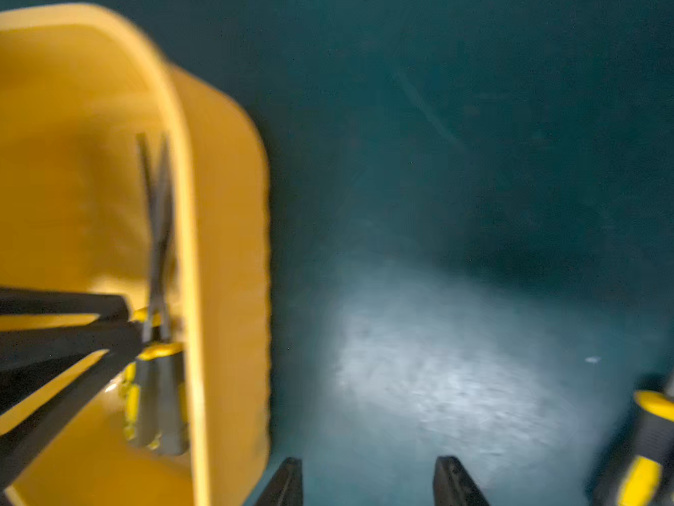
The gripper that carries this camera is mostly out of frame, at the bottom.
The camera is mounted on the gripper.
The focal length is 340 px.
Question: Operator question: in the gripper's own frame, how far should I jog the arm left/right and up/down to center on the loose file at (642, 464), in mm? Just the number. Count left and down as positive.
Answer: [-119, 33]

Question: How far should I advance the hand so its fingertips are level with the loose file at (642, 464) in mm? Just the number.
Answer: 33

